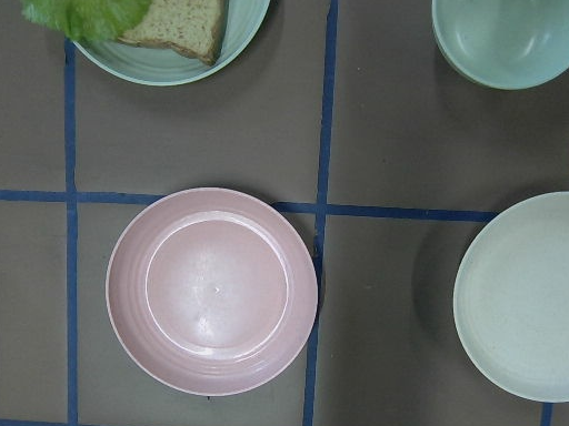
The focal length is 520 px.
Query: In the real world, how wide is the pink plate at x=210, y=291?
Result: 20.3 cm
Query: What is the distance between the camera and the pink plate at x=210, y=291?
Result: 51.1 cm
